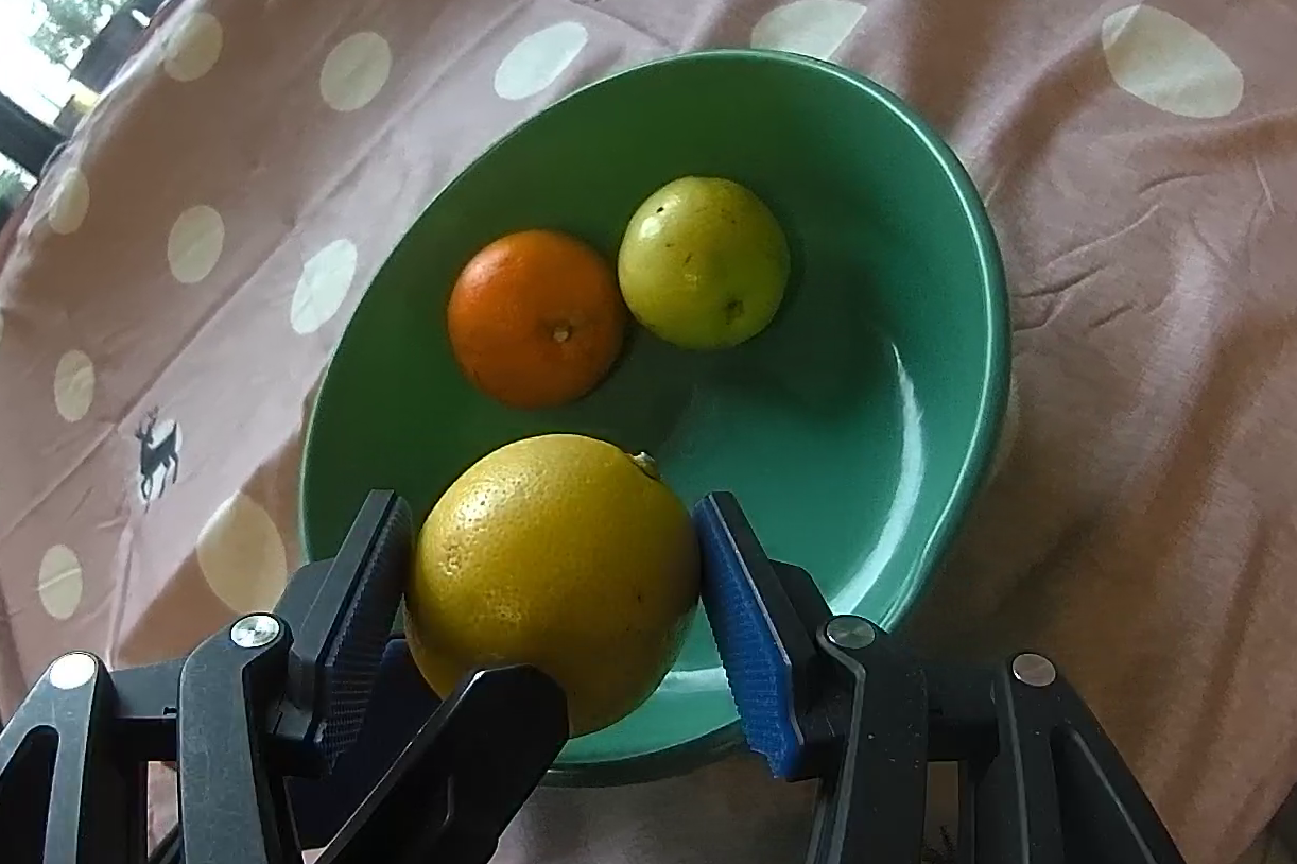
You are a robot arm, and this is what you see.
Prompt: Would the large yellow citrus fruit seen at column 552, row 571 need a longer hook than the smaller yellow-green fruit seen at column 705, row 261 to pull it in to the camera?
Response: no

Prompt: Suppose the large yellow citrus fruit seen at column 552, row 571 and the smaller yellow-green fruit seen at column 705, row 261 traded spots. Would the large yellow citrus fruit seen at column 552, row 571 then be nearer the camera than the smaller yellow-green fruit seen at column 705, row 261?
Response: no

